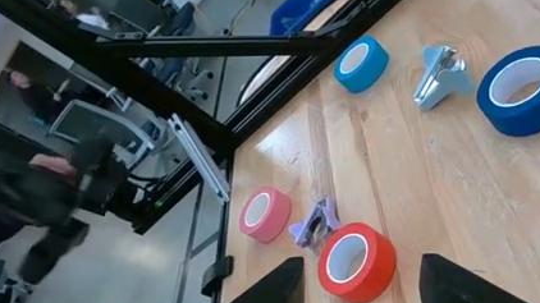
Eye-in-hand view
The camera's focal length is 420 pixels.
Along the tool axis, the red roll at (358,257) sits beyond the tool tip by 201 mm.
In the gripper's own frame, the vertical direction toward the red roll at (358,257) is down.
